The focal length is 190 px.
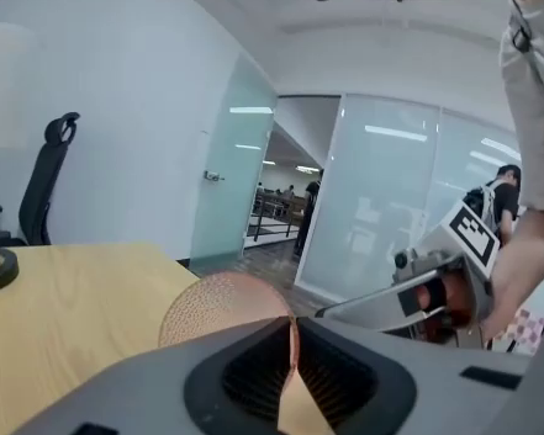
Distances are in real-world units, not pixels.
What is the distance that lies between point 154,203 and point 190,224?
424 millimetres

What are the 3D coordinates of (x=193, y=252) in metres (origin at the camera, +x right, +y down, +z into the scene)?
(-0.825, 0.353, 1.857)

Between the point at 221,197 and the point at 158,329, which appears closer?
the point at 158,329

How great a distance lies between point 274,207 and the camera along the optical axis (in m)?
3.967

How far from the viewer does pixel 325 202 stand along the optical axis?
1.983m

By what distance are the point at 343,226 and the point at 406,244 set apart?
0.672 meters

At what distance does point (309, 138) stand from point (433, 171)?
2352 millimetres

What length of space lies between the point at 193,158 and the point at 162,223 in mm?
645

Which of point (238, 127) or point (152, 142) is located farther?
point (238, 127)

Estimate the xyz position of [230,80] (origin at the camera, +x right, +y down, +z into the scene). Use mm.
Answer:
(-447, -1407, 1679)

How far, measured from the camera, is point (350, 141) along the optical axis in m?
1.838

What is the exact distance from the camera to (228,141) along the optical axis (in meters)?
1.897

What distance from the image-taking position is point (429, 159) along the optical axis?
144.7cm

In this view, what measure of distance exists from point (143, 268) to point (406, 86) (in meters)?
2.586

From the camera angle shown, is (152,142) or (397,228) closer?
(152,142)

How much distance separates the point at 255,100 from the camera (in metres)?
2.026

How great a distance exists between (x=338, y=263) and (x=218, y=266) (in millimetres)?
1365

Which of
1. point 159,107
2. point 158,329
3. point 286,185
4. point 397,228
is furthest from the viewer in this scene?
point 286,185

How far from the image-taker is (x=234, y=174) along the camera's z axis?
208.3 centimetres

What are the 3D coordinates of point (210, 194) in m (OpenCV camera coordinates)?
(-0.634, -0.243, 1.880)

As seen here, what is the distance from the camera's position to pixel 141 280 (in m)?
0.318

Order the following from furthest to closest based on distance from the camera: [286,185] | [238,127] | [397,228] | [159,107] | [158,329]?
[286,185]
[238,127]
[397,228]
[159,107]
[158,329]

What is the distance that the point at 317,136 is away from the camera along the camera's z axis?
127.50 inches
